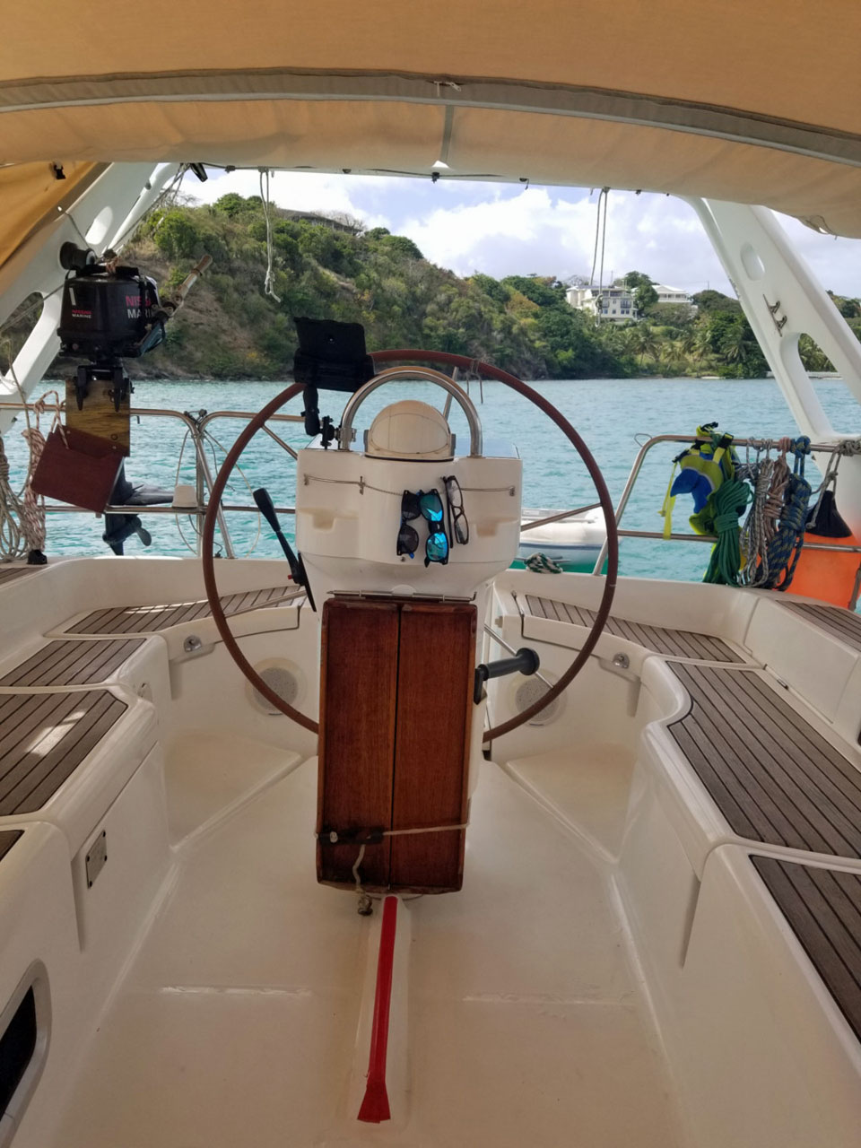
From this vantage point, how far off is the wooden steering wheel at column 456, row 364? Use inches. 87.5 in
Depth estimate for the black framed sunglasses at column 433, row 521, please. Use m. 2.068 m
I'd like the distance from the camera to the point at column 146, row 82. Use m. 2.008 m
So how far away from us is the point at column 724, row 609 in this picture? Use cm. 310.2 cm
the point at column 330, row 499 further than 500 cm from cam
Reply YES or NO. NO
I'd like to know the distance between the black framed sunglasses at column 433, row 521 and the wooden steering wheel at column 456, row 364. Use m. 0.386 m
